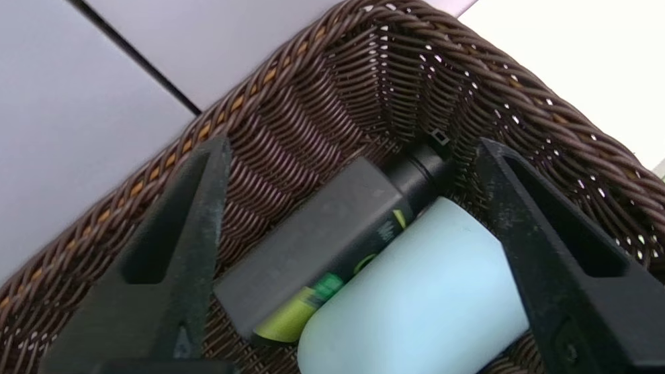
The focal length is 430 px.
Query: What would you say the width of the bottle at [316, 250] is? Tell me briefly.
Result: 4.3 cm wide.
Query: Okay, and how long is the bottle at [316, 250]? Tell me briefly.
Result: 15.1 cm, roughly.
Query: Measure the straight-line distance from the basket at [387, 74] to the bottle at [316, 250]. Tell me briefly.
Result: Roughly 10.6 cm.
